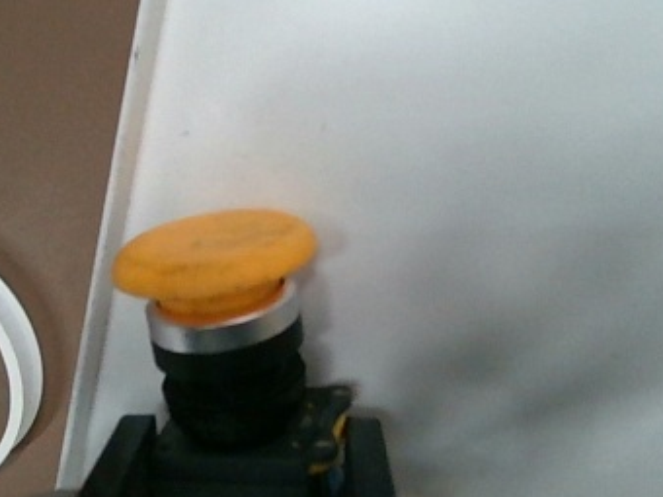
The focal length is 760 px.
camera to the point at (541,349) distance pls 205 mm
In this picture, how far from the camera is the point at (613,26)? 183 mm
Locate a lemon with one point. I don't see the lemon anywhere in the frame.
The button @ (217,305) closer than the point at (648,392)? Yes
